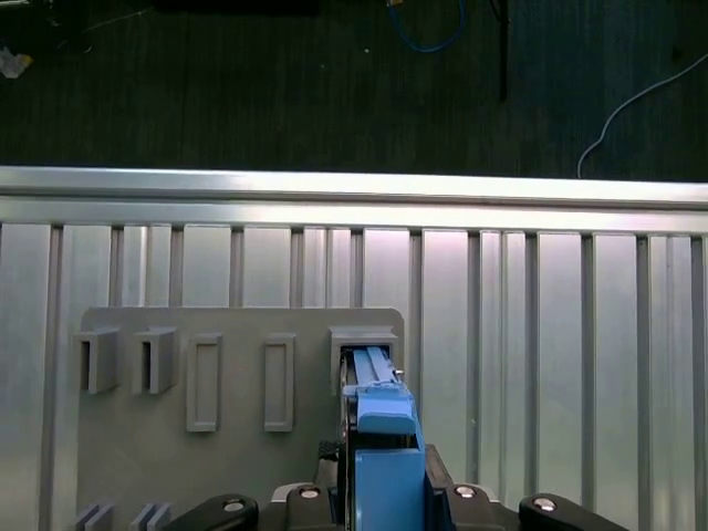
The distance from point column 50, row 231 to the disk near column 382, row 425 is 268 millimeters.
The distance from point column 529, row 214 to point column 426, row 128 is 896 millimeters.
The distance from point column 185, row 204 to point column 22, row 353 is 143 millimeters.
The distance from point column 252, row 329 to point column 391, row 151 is 926 millimeters.
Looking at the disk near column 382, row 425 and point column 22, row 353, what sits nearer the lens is the disk near column 382, row 425.
